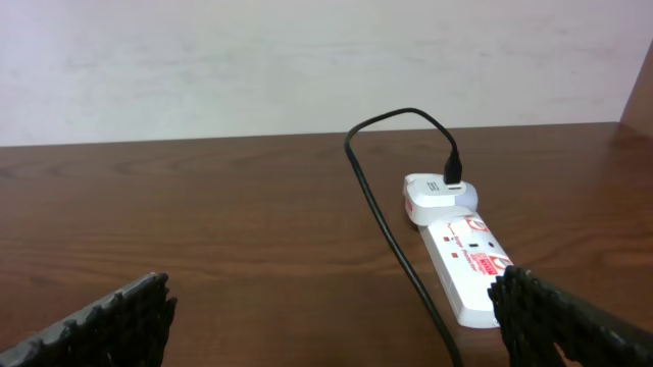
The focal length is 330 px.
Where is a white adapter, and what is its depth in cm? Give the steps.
Location: (470, 259)
Edges: (432, 260), (490, 233)
Span in pixels = √((490 − 432)² + (260 − 233)²) = 64 px
Actual span ≈ 6.2 cm
Depth = focal length × actual span / span in pixels = 330 × 6.2 / 64 = 32.0 cm
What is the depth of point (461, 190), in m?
0.340
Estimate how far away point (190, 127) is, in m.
0.611
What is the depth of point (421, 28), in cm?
53.1
